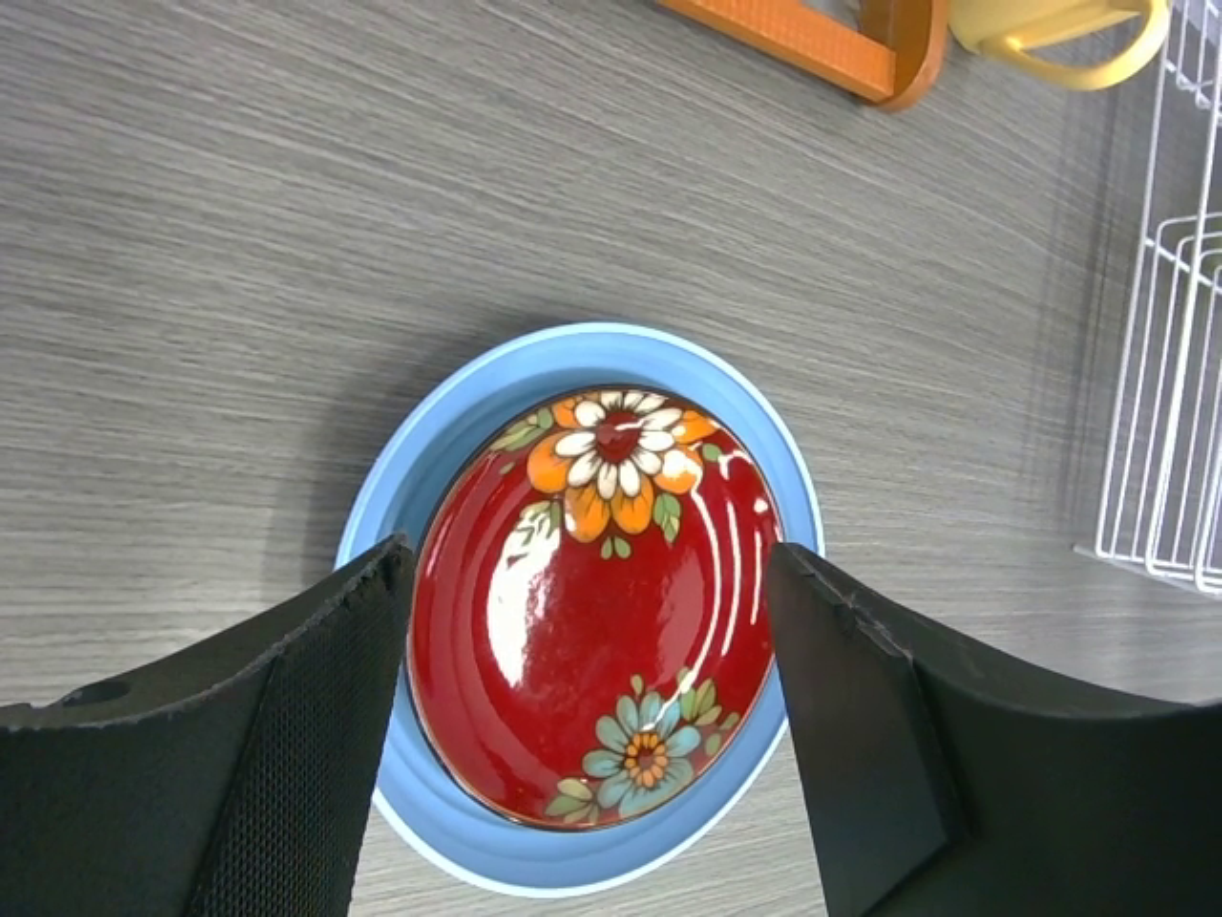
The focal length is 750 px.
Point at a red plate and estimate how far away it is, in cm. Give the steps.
Location: (592, 644)
Edge pixels: (576, 827), (608, 391)
Span in pixels = sqrt((608 - 576)^2 + (827 - 391)^2) = 437 px
Actual span ≈ 15.2 cm
Depth = focal length * actual span / span in pixels = 750 * 15.2 / 437 = 26.1 cm
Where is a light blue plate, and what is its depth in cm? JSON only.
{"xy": [482, 849], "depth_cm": 24.1}
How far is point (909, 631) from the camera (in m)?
0.097
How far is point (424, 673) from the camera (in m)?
0.230
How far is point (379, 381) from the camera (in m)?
0.241
